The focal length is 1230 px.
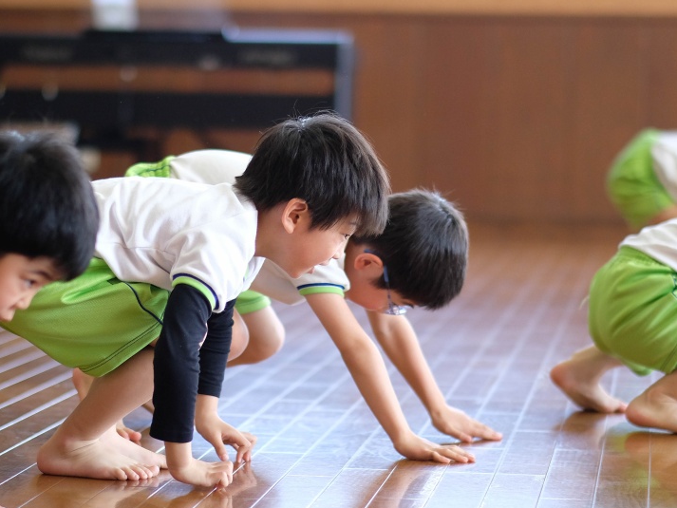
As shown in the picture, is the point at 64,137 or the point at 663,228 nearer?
the point at 64,137

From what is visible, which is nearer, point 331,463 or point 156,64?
point 331,463

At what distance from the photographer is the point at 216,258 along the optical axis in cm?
166

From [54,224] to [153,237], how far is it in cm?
41

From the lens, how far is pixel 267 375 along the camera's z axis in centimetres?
274

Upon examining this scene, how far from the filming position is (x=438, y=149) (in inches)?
275

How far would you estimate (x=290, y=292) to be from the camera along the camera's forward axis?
6.92 feet

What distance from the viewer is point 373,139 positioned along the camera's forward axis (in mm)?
7023

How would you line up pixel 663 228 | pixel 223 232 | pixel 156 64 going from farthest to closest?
pixel 156 64 > pixel 663 228 > pixel 223 232

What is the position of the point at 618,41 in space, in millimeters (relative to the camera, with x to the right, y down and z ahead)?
(1516, -1155, 6810)

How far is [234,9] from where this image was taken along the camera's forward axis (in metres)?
6.94

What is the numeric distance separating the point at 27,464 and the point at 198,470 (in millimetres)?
333

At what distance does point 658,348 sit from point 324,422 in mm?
629

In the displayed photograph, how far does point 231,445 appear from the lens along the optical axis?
207cm

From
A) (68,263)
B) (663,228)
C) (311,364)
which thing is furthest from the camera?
(311,364)

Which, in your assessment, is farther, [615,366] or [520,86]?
[520,86]

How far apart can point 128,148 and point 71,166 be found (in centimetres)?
504

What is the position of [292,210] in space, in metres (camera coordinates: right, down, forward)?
(-0.07, -0.06, 1.77)

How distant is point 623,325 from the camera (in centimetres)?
234

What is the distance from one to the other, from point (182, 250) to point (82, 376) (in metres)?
0.71

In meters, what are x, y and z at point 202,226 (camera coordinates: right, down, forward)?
(-0.19, -0.04, 1.72)

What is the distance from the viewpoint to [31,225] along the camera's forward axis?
4.54 feet

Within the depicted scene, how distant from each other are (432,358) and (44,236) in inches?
67.8
